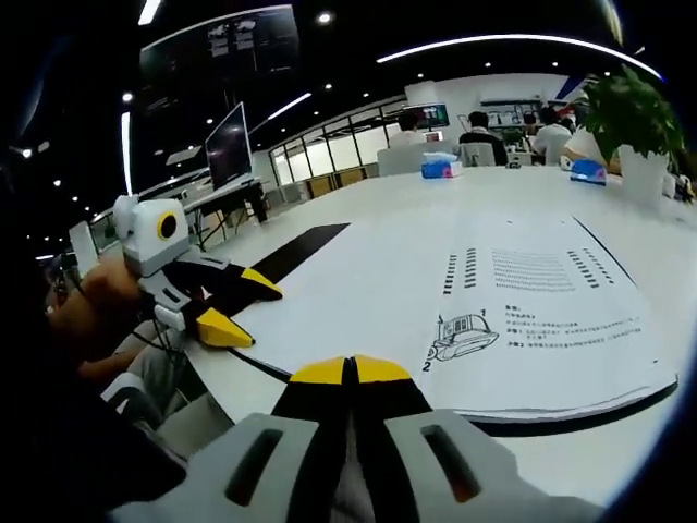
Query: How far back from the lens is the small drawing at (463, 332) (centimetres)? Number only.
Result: 11.8
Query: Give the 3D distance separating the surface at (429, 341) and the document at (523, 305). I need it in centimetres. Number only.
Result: 7.0
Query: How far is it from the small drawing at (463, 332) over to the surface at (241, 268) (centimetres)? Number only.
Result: 21.5
